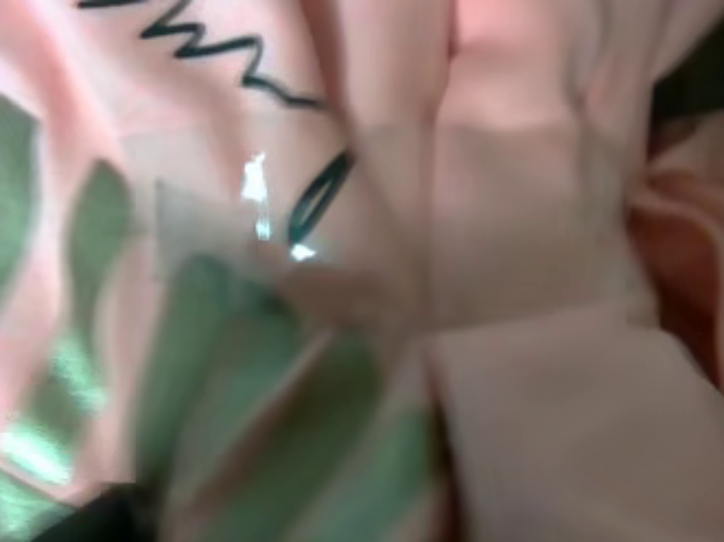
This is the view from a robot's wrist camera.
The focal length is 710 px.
pixel (580, 252) z distance from camera: 7.4 cm.
pixel (405, 171) depth estimate: 7.6 cm.
pixel (252, 219) distance from viewpoint: 7.6 cm.
depth to pixel (405, 495): 6.8 cm.
pixel (206, 173) distance to camera: 7.8 cm.
distance from camera to pixel (274, 361): 7.5 cm.
pixel (252, 219)–pixel (405, 495) distance: 3.2 cm.
camera range to pixel (508, 516): 6.4 cm.
